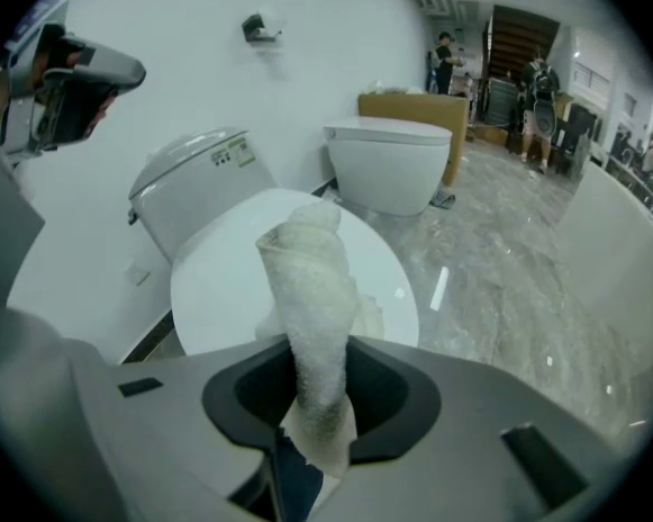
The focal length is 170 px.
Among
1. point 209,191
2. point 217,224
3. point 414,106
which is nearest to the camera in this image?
point 217,224

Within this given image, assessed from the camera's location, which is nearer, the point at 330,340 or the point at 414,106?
the point at 330,340

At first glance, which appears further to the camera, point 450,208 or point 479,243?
point 450,208

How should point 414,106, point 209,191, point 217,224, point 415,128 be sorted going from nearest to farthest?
point 217,224
point 209,191
point 415,128
point 414,106

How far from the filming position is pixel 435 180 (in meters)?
0.747

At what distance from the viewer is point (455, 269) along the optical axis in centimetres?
69.4

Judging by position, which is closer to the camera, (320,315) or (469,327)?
(320,315)

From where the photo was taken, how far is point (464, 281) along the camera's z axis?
646 mm

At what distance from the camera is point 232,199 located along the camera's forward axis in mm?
433

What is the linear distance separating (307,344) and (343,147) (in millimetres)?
1042

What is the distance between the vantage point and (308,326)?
0.291ft

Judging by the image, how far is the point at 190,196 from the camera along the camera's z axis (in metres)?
0.353

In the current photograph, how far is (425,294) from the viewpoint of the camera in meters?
0.655

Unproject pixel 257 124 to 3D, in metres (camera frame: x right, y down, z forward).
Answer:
(-0.343, -0.679, 0.660)

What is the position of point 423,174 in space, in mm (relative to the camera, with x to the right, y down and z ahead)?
(487, -424, 721)

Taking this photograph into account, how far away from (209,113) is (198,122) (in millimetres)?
64

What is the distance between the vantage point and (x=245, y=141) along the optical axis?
1.242ft

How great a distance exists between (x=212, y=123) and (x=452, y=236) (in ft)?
4.324

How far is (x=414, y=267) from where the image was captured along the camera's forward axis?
746mm

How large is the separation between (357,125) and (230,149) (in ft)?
2.482

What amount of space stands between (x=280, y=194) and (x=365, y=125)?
0.776 m

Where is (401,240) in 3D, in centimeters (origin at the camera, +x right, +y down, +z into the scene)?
(40.6, -10.9, 86.6)

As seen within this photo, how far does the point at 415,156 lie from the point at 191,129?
3.264 ft
